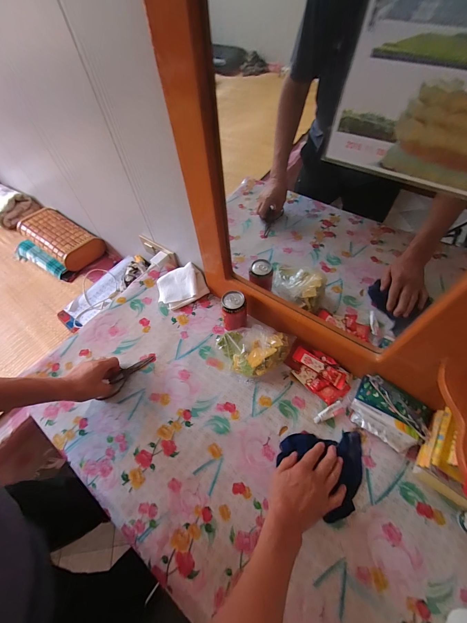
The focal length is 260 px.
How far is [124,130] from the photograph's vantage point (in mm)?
590

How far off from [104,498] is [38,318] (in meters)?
0.77

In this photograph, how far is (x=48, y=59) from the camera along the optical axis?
57.2cm

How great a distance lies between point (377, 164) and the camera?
0.894 ft

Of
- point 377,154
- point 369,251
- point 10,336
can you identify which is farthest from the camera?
point 10,336

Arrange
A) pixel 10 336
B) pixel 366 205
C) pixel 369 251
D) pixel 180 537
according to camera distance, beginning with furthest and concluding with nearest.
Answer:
pixel 366 205 > pixel 10 336 > pixel 369 251 > pixel 180 537

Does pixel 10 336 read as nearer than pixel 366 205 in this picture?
Yes

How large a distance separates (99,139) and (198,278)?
0.43 meters

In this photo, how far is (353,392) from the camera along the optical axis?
23.43 inches

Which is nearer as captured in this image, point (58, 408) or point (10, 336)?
point (58, 408)

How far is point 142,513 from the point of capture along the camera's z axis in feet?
1.63

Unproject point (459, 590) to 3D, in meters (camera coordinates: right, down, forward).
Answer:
(0.369, 0.455, 0.426)

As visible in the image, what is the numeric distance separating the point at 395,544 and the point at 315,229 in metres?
0.80

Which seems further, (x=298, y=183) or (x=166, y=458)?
(x=298, y=183)

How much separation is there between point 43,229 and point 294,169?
1348 mm

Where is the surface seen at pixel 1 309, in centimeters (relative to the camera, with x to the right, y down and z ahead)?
(-92.1, -0.6, 103.7)

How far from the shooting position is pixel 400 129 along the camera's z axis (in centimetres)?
24.2

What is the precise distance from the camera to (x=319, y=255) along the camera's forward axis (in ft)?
2.67

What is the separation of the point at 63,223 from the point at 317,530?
135.2 centimetres

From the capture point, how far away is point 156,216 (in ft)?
2.39

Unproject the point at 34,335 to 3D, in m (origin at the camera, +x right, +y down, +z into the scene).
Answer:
(-0.738, 0.088, 0.967)

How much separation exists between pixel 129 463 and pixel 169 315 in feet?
1.19

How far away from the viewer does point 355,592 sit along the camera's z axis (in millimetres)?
431
